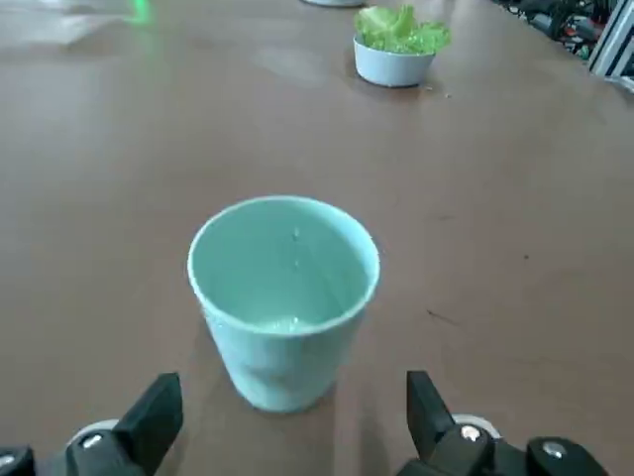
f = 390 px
tool tip to the cup at [282, 268] ... 2.4 inches
